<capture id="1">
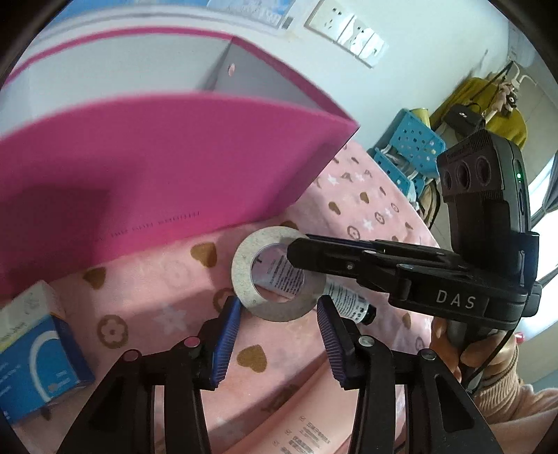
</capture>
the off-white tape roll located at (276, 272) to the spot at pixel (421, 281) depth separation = 0.07 m
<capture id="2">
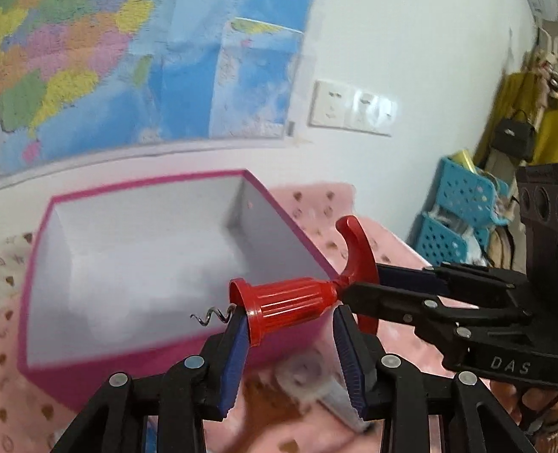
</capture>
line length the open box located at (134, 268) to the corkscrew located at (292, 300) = 0.29 m
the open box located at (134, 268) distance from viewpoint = 0.32 m
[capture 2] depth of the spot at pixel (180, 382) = 0.06 m
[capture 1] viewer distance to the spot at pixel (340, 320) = 0.09 m
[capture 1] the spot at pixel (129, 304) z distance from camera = 0.10 m
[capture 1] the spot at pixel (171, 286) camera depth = 0.12 m
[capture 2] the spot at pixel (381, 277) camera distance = 0.16 m
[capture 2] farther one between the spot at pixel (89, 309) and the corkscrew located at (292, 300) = the spot at pixel (89, 309)
